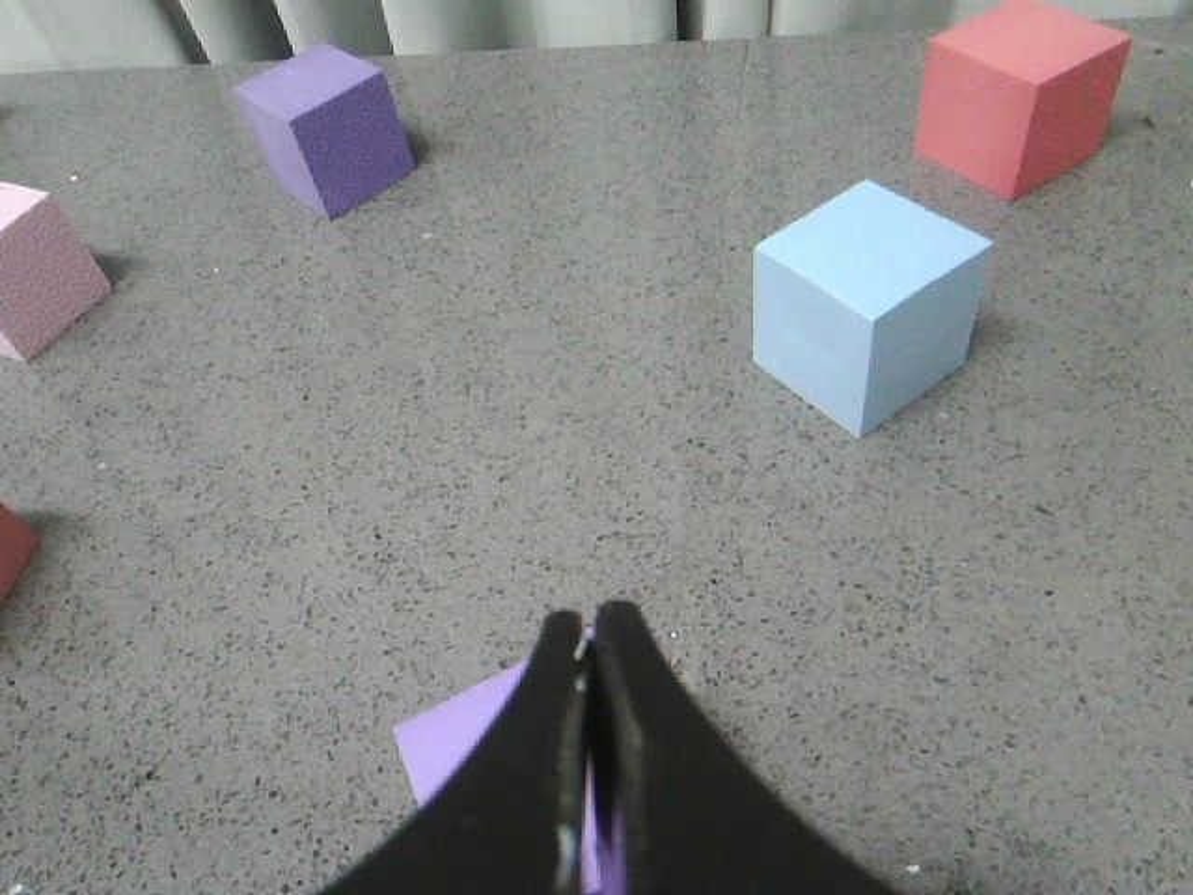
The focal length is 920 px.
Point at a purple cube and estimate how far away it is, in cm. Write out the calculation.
Location: (321, 110)
Edge pixels: (295, 56), (366, 199)
Apparent size = √((366 - 295)² + (199 - 56)²) = 160 px
Actual size ≈ 8.4 cm
Distance = focal length × actual size / apparent size = 920 × 8.4 / 160 = 48.3 cm
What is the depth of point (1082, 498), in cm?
32.6
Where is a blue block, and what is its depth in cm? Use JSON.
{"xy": [871, 284], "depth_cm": 32.5}
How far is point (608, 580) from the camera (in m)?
0.329
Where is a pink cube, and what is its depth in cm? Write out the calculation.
Location: (1020, 82)
Edge pixels: (928, 68), (1105, 127)
Apparent size = √((1105 - 928)² + (127 - 68)²) = 187 px
Actual size ≈ 8.8 cm
Distance = focal length × actual size / apparent size = 920 × 8.8 / 187 = 43.3 cm
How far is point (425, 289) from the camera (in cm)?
45.3
